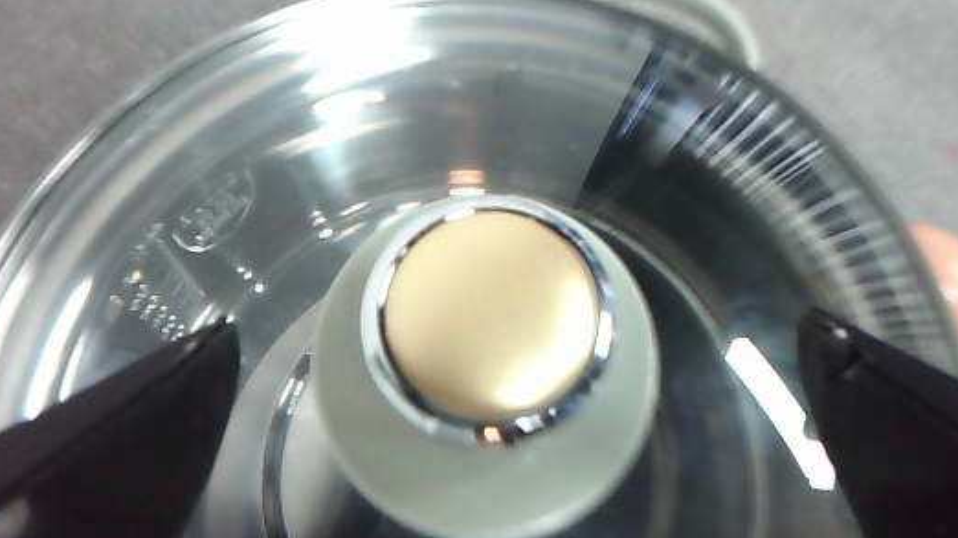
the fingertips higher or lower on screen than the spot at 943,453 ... higher
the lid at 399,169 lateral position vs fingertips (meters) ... 0.040 left
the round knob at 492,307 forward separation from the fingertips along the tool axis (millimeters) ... 20
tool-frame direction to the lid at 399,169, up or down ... down
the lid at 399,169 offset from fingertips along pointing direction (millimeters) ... 144
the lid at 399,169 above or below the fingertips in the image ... above
